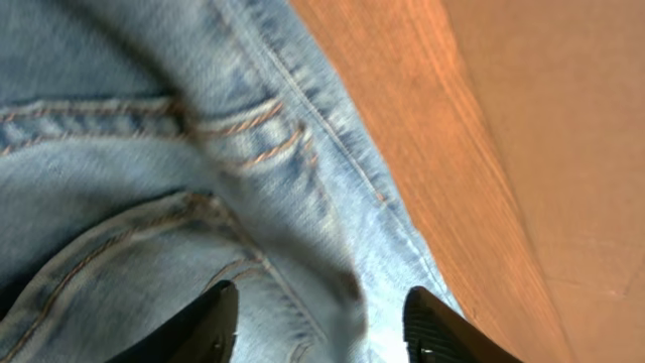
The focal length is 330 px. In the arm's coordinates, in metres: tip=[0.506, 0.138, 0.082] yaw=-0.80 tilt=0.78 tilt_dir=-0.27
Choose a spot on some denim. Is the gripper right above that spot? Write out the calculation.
Denim: at (196, 174)
Spot straight below the gripper: (199, 233)
Error right in the picture ≈ 0.000 m
Error up in the picture ≈ 0.030 m
Picture right, in the arm's axes = (cos(yaw), sin(yaw)) = (cos(-0.80), sin(-0.80)) = (0.697, -0.717)
Picture up, in the arm's axes = (-sin(yaw), cos(yaw)) = (0.717, 0.697)
Move = error right × picture right + error up × picture up = 0.000 × (0.697, -0.717) + 0.030 × (0.717, 0.697) = (0.022, 0.021) m
New position = tip + move = (0.506, 0.138) + (0.022, 0.021) = (0.528, 0.159) m
Distance to move = √(0.022² + 0.021²) = 0.030 m
Lined up (within 0.02 m)? 0.030 ≥ 0.02, so no
